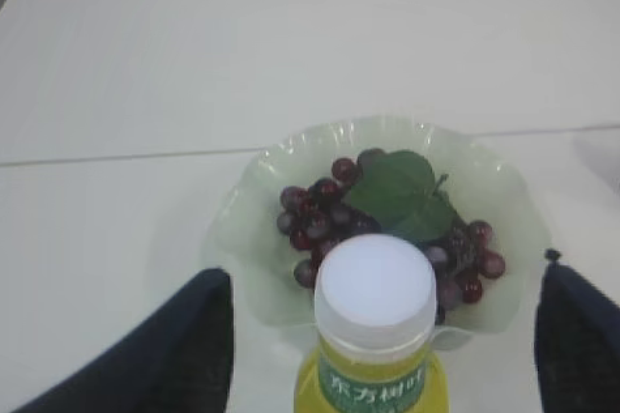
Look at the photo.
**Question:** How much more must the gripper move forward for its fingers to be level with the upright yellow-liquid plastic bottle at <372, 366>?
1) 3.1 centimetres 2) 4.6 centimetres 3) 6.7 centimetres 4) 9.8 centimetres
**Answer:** 3) 6.7 centimetres

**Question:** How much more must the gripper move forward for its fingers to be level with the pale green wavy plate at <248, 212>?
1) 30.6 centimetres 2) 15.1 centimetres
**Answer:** 1) 30.6 centimetres

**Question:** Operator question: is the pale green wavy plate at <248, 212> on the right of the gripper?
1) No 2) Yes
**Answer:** 1) No

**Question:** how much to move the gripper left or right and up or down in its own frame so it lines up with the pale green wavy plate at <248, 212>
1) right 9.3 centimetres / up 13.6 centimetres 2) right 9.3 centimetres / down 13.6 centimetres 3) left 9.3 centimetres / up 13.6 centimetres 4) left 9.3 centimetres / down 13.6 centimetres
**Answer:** 4) left 9.3 centimetres / down 13.6 centimetres

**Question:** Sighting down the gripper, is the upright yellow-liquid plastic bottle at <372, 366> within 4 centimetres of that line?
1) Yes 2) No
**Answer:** 2) No

